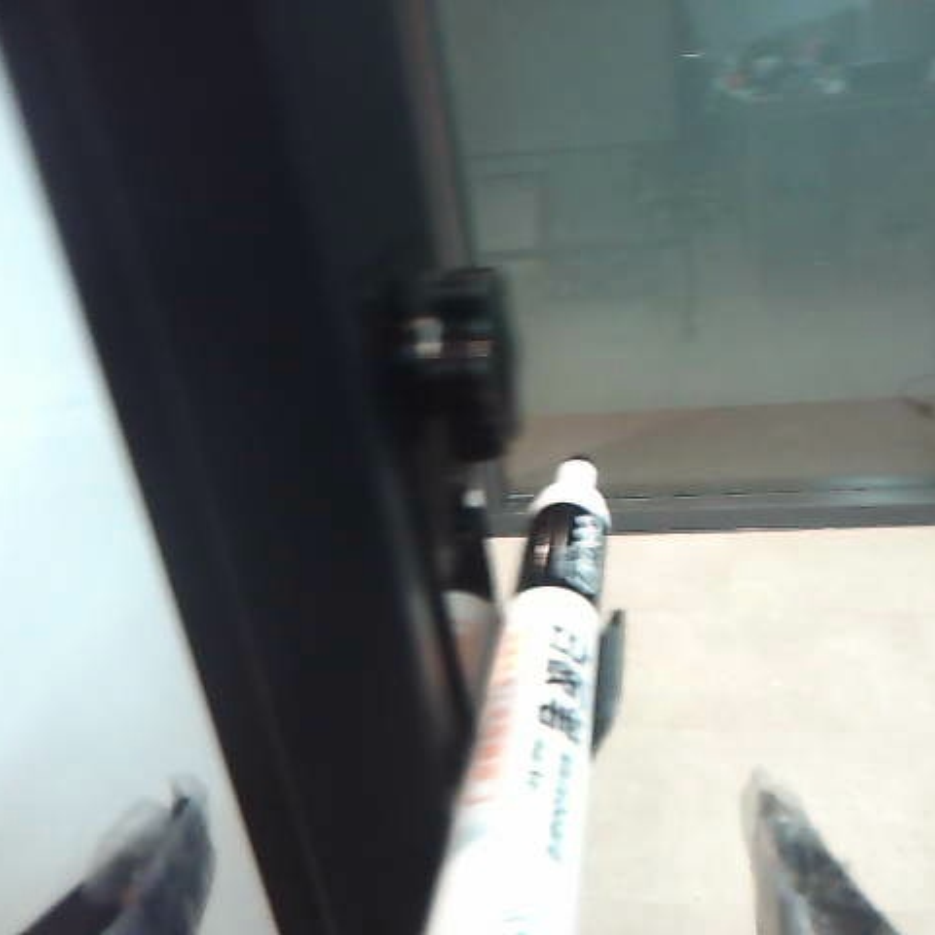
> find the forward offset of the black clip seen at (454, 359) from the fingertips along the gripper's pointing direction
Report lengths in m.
0.021 m.
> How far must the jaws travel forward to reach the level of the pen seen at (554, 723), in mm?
13 mm.
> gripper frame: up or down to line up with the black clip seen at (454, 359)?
Up.
